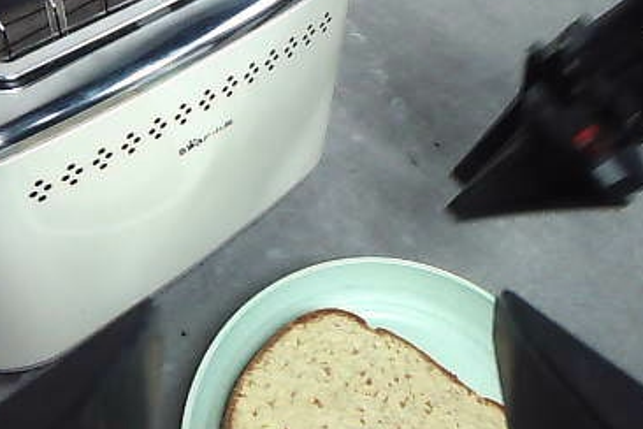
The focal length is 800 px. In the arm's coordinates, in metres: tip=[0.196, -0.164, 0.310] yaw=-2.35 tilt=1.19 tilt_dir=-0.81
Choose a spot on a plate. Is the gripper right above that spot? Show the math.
Plate: pixel (404, 301)
Spot straight below the gripper: below the picture
Error right in the picture: about 0.061 m
Error up in the picture: about 0.201 m
Picture right, in the arm's axes = (cos(yaw), sin(yaw)) = (cos(-2.35), sin(-2.35)) = (-0.703, -0.711)
Picture up, in the arm's axes = (-sin(yaw), cos(yaw)) = (0.711, -0.703)
Move = error right * picture right + error up * picture up = 0.061 * (-0.703, -0.711) + 0.201 * (0.711, -0.703) = (0.100, -0.185) m
Target = tip + move = (0.196, -0.164) + (0.100, -0.185) = (0.296, -0.349) m
Distance to move = sqrt(0.100^2 + (-0.185)^2) = 0.210 m
Lined up (within 0.02 m)? 0.210 >= 0.02, so no
